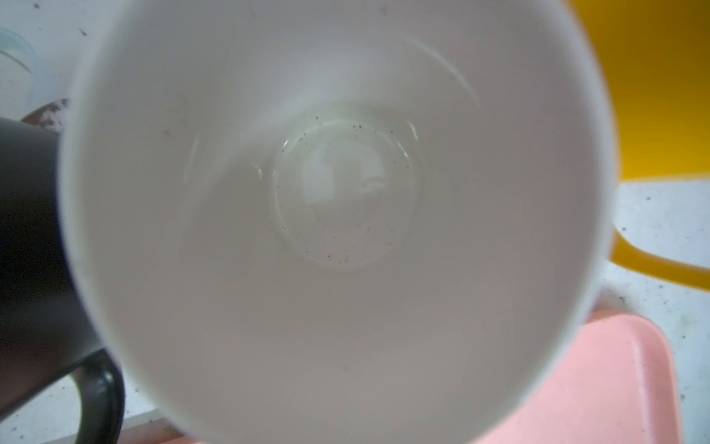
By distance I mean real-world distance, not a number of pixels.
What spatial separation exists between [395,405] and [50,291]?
8.2 centimetres

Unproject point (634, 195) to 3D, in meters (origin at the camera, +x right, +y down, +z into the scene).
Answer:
(0.173, -0.010, 0.149)

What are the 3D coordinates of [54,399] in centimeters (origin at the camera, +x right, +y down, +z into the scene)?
(-15.0, 9.0, 12.8)

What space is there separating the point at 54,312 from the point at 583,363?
237 millimetres

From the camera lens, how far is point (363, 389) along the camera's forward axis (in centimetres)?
6.2

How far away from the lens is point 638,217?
150mm

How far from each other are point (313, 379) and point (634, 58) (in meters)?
0.110

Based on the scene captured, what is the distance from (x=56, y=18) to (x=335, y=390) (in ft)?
0.648

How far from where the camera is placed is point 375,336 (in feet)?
0.257

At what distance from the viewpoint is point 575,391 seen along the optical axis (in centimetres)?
14.9

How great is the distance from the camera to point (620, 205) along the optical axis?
0.488 feet

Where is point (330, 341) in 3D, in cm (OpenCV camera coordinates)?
(-0.5, 3.7, 7.8)

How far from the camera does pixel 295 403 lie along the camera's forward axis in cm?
5.7

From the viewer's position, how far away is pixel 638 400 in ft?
0.502

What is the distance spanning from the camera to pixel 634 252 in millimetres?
104

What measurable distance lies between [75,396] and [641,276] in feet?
1.069

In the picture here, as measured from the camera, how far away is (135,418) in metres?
0.132
